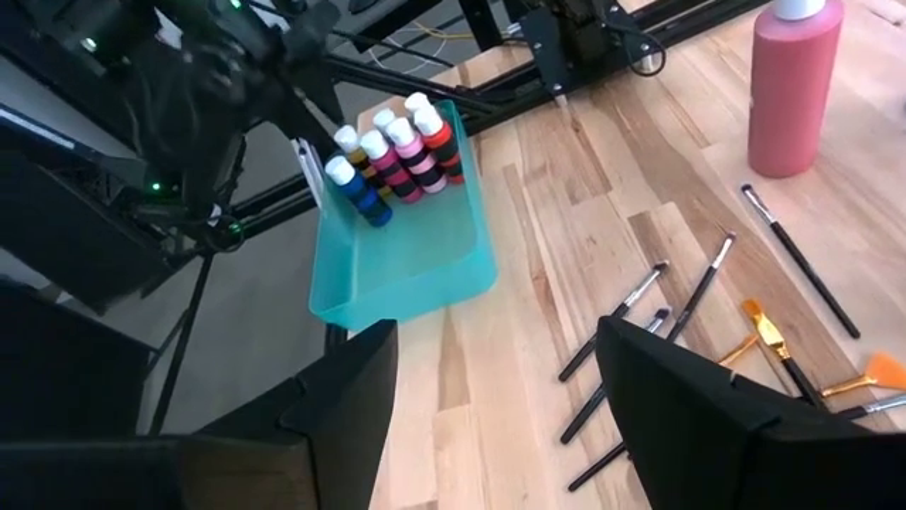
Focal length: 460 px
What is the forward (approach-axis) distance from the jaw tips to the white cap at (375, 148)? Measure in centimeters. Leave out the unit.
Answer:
43.5
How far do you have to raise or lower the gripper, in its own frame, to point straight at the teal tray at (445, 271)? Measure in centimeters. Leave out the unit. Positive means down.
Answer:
10.6
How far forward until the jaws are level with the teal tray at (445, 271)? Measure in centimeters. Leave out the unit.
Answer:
29.6
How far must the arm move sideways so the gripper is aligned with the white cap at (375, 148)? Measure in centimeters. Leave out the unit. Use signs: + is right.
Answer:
-11.1
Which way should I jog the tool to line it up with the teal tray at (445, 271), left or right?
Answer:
left
